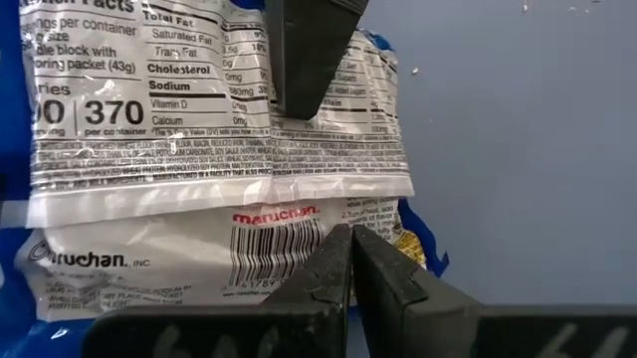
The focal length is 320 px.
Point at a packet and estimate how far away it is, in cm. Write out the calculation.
Position in the image: (164, 135)
Opposite edges: (34, 113), (396, 99)
Apparent size = √((396 - 34)² + (113 - 99)²) = 362 px
Real size ≈ 10.4 cm
Distance from the camera = focal length · real size / apparent size = 320 · 10.4 / 362 = 9.2 cm
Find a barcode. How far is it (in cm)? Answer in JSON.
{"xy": [271, 250], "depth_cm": 9.7}
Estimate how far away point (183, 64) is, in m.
0.094
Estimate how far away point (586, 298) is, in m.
0.116
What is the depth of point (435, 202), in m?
0.141
